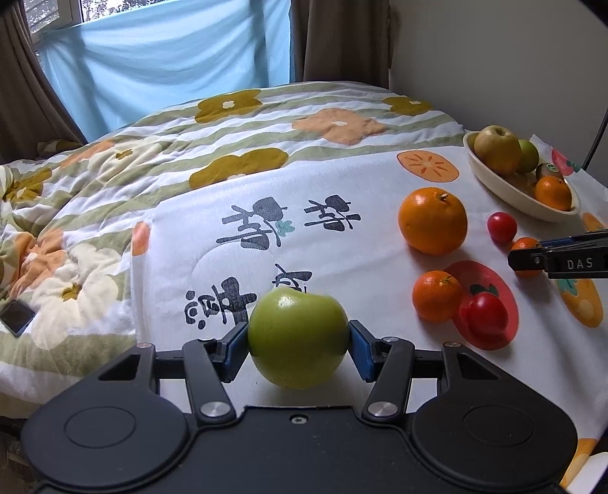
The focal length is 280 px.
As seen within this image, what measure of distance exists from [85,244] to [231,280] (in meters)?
0.57

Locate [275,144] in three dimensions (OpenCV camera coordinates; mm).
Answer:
(-67, -329, 731)

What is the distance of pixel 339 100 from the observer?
964 millimetres

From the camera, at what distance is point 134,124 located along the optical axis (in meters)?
0.92

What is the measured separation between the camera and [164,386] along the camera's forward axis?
15.4 centimetres

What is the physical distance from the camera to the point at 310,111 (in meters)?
0.90

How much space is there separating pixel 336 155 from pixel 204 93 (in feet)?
3.37

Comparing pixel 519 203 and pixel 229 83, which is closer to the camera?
pixel 519 203

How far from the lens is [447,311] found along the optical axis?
0.17m

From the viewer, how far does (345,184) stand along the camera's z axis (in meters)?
0.30

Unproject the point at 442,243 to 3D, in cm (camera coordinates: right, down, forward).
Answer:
(11.3, -1.6, 20.4)

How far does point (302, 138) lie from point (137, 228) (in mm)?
610

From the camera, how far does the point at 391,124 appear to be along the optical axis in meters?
0.84

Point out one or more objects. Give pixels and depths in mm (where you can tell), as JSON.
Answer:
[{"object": "phone", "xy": [17, 317]}, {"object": "green apple", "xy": [298, 336], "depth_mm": 122}, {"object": "flowered quilt", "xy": [95, 190], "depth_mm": 672}, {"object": "white fruit-print cloth", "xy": [228, 277], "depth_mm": 219}]

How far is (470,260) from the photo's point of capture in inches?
8.83

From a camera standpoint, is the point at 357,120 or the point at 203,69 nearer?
the point at 357,120

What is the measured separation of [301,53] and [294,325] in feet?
5.07

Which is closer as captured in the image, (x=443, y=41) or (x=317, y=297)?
(x=317, y=297)
